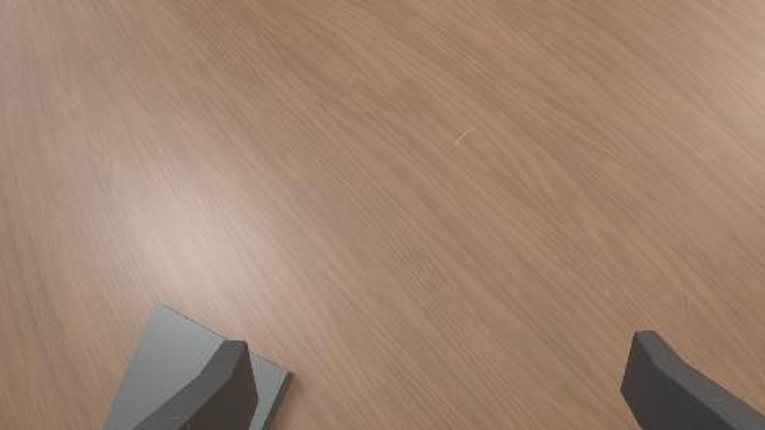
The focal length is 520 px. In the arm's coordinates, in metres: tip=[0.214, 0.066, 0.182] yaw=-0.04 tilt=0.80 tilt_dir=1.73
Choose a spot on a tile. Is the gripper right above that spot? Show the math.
Tile: at (165, 372)
Spot straight below the gripper: (473, 401)
Offset right in the picture ≈ -0.159 m
Offset up in the picture ≈ 0.015 m
Picture right, in the arm's axes = (cos(yaw), sin(yaw)) = (cos(-0.04), sin(-0.04)) = (0.999, -0.040)
Picture up, in the arm's axes = (-sin(yaw), cos(yaw)) = (0.040, 0.999)
Move = offset right × picture right + offset up × picture up = -0.159 × (0.999, -0.040) + 0.015 × (0.040, 0.999) = (-0.158, 0.021) m
Goal = tip + move = (0.214, 0.066) + (-0.158, 0.021) = (0.056, 0.087) m
Length of the move = √((-0.158)² + 0.021²) = 0.159 m
Lined up (within 0.02 m)? 0.159 ≥ 0.02, so no
